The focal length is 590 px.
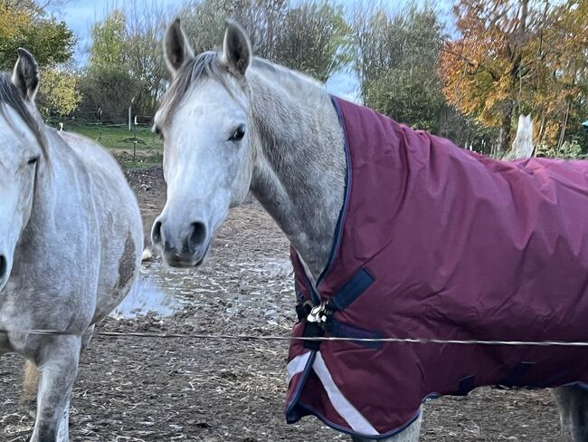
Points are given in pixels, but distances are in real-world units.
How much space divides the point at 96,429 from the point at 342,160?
237 centimetres

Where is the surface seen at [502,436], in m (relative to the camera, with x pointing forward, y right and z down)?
(3.53, 1.24, 1.28)

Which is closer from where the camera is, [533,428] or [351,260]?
[351,260]

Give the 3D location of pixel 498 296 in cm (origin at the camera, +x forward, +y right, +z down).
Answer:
(200, 69, 25)

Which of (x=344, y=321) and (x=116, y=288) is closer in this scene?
(x=344, y=321)

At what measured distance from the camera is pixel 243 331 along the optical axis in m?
5.25

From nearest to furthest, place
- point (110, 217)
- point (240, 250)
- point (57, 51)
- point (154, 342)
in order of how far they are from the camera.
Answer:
point (110, 217), point (154, 342), point (240, 250), point (57, 51)

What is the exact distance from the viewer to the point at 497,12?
14.7 metres

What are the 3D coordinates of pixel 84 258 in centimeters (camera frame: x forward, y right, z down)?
(272, -96, 17)

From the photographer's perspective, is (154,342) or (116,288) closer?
(116,288)

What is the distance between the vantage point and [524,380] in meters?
2.30

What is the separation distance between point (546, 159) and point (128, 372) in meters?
3.16

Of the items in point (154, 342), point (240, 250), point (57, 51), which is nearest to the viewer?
point (154, 342)

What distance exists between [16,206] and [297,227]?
103cm

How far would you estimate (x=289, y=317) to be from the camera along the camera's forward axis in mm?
5816

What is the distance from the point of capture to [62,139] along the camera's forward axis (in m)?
3.20

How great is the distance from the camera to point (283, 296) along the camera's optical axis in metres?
6.67

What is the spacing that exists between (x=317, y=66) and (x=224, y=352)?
23.4m

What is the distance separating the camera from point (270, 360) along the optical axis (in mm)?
4680

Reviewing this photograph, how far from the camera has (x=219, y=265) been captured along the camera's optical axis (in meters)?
8.07

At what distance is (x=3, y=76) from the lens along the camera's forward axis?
7.59 ft

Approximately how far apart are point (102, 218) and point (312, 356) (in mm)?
1613

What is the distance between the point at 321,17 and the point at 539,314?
2737cm
